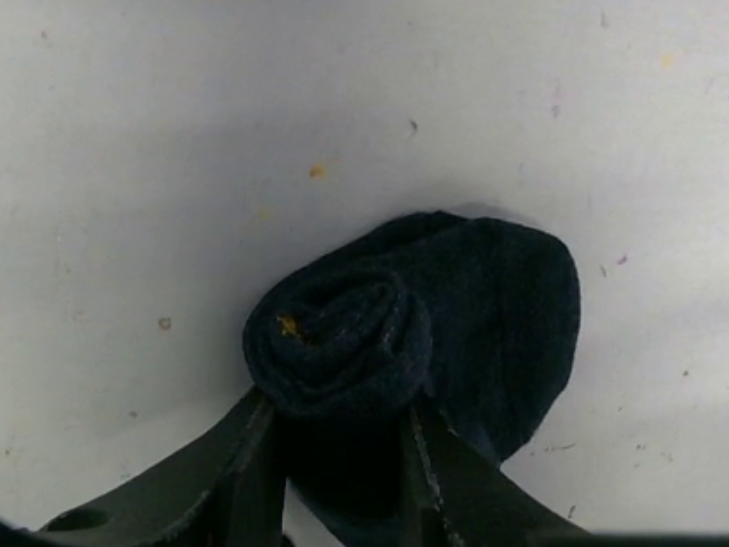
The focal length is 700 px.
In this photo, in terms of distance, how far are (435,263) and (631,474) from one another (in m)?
0.148

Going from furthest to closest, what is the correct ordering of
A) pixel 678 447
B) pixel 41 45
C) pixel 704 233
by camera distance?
pixel 678 447 > pixel 704 233 > pixel 41 45

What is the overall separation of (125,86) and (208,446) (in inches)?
2.42

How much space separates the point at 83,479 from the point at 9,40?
92 mm

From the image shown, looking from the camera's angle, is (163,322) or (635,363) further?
(635,363)

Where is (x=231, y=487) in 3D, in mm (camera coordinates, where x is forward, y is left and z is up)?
(85, 16, -26)

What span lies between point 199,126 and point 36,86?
27 millimetres

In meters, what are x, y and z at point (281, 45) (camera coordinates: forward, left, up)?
(0.126, 0.015, 0.040)

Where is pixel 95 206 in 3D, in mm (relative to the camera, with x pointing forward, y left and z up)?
(126, 48, 12)

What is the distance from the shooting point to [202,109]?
0.126m

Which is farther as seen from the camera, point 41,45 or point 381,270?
point 381,270

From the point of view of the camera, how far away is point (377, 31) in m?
0.133

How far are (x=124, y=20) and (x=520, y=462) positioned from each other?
169 millimetres

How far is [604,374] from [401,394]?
10.1 cm

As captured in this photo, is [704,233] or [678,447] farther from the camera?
[678,447]

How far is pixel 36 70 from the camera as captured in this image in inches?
4.42

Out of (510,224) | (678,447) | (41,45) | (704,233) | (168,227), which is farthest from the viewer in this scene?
(678,447)

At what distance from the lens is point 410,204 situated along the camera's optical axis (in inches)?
6.08

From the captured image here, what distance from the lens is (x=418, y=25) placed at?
0.136 m

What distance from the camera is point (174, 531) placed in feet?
0.217

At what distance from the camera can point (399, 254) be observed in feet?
0.494

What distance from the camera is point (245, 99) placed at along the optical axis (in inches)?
5.05

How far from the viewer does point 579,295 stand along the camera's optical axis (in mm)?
192
